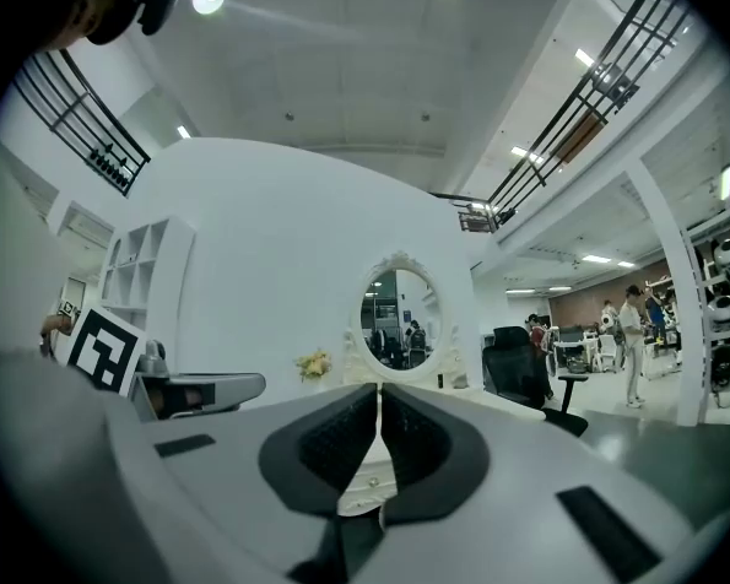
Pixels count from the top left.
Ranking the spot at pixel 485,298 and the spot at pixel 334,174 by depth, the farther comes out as the spot at pixel 485,298.
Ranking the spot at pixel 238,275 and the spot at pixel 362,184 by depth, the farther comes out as the spot at pixel 362,184.
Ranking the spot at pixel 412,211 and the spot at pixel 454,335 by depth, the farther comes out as the spot at pixel 412,211.
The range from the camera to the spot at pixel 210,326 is 79.6 centimeters.
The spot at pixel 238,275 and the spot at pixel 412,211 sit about 113.2 centimeters from each other.
